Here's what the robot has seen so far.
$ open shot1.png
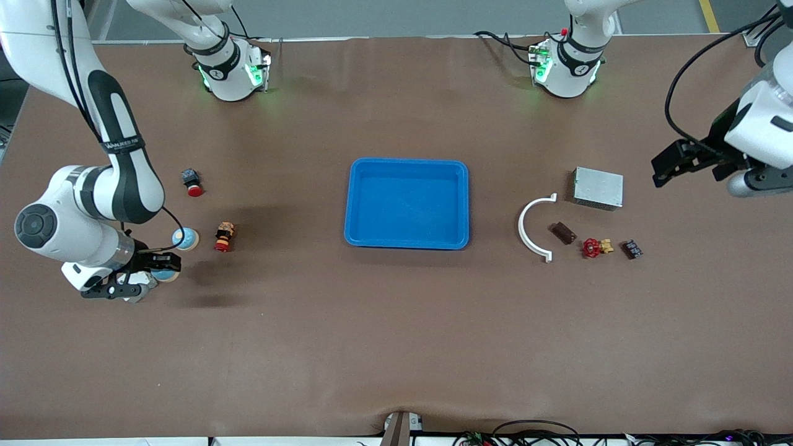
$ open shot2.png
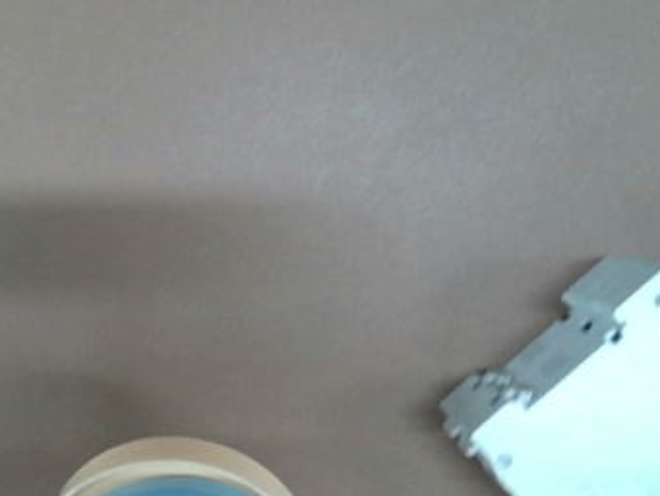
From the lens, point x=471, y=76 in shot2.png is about 24.3 cm away.
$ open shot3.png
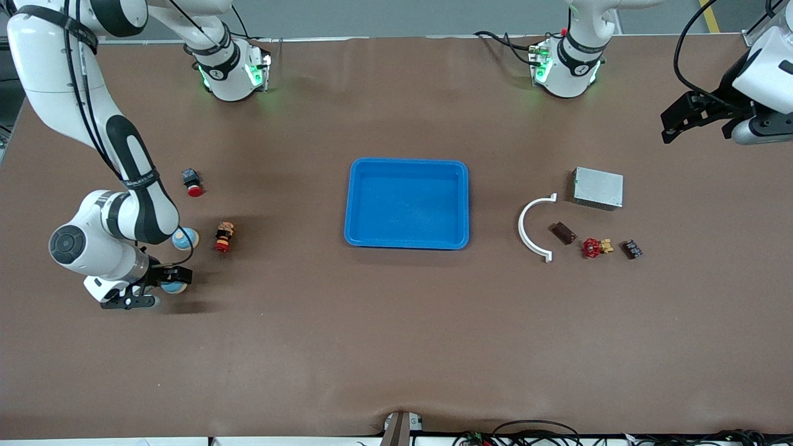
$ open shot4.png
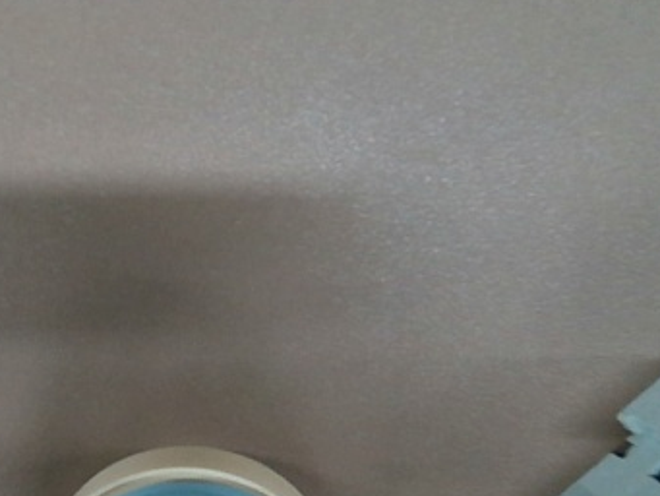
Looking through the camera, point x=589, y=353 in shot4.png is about 15.7 cm away.
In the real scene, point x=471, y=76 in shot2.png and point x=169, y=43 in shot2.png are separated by 9.3 cm, point to point.
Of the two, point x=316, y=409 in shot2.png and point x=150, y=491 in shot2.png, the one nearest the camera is point x=150, y=491 in shot2.png.
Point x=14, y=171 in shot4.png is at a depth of 14.2 cm.
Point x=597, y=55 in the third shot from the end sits 24.7 cm from the camera.
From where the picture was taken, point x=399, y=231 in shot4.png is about 15.2 cm away.
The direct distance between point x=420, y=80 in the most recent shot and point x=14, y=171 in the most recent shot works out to 8.1 cm.
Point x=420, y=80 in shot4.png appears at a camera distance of 15.1 cm.
